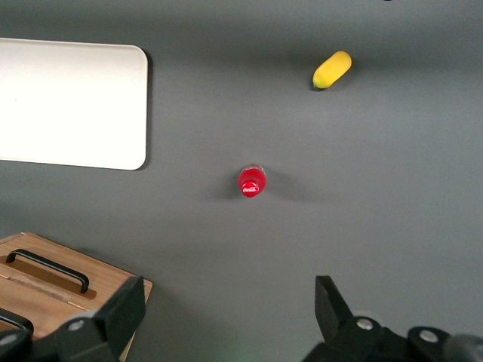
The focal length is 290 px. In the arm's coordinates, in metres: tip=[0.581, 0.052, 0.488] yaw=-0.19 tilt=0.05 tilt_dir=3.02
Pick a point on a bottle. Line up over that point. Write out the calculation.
Bottle: pixel (252, 179)
Going straight down, the gripper lands at: (250, 189)
Error right in the picture ≈ 0.003 m
Error up in the picture ≈ 0.014 m
Picture right, in the arm's axes = (cos(yaw), sin(yaw)) = (cos(-0.19), sin(-0.19)) = (0.982, -0.189)
Picture up, in the arm's axes = (-sin(yaw), cos(yaw)) = (0.189, 0.982)
Move = error right × picture right + error up × picture up = 0.003 × (0.982, -0.189) + 0.014 × (0.189, 0.982) = (0.006, 0.013) m
New position = tip + move = (0.581, 0.052) + (0.006, 0.013) = (0.587, 0.065) m
Length of the move = √(0.006² + 0.013²) = 0.014 m
Lined up to begin with (within 0.02 m)? 0.014 < 0.02, so yes
